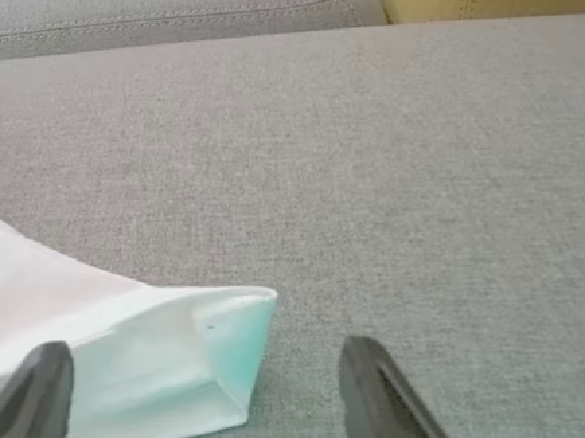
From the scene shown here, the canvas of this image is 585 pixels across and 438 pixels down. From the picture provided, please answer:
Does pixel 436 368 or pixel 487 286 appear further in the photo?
pixel 487 286

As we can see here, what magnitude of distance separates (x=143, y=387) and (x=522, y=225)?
0.125 metres

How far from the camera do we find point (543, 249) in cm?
20.0

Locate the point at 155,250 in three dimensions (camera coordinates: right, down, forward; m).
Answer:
(-0.042, 0.009, 0.198)

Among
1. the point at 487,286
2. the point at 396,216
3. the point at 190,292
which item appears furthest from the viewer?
the point at 396,216

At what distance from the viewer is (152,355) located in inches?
5.74

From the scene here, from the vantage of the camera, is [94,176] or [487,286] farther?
[94,176]

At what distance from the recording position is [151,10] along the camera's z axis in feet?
1.807

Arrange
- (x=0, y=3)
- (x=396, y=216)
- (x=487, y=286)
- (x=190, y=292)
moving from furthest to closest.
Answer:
1. (x=0, y=3)
2. (x=396, y=216)
3. (x=487, y=286)
4. (x=190, y=292)

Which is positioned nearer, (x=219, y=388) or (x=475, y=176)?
(x=219, y=388)

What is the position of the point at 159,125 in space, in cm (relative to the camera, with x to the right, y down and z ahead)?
(-5.3, -3.7, 26.6)

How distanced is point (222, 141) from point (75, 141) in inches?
2.31

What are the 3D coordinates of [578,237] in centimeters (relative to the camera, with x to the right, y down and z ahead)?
(8.2, 0.6, 20.6)

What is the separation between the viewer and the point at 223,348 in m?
0.147

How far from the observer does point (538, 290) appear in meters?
0.187

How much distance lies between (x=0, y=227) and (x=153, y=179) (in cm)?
6.9

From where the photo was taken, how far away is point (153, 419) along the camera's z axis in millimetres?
147

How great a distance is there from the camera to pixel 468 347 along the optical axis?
0.557 ft

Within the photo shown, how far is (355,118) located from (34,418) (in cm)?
20.5

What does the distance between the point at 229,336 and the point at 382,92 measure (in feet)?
0.557

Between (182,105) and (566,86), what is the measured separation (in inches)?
6.16

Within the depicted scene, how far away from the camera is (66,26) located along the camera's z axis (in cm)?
54.3

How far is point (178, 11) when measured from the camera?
1.810 ft
